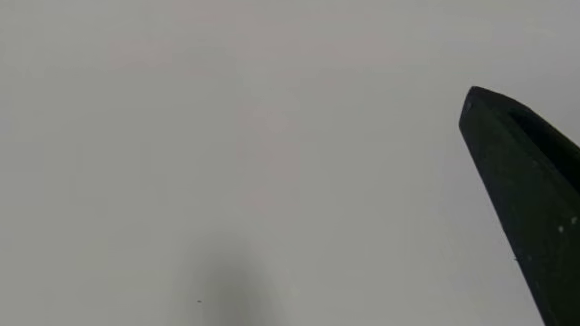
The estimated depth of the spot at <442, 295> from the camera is 0.20 meters.
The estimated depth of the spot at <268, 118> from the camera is 0.25 meters.
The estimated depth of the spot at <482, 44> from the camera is 0.29 meters.
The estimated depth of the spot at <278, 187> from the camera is 0.22 meters.
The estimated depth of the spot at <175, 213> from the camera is 0.21 meters.
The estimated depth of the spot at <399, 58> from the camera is 0.28 meters.
